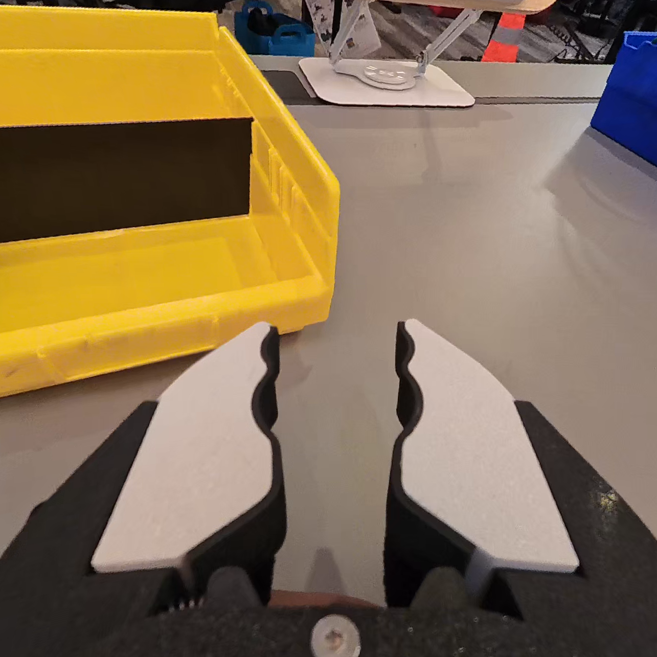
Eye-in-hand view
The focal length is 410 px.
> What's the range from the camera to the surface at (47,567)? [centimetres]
The camera is 6.0 centimetres from the surface at (47,567).
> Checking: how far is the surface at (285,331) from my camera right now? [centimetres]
Roughly 24.3 centimetres from the viewpoint.
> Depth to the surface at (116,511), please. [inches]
Somewhere near 2.7 inches.
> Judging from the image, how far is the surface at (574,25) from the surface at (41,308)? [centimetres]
I get 552.6 centimetres.
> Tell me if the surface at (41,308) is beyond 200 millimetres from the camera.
yes
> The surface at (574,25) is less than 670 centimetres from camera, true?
yes
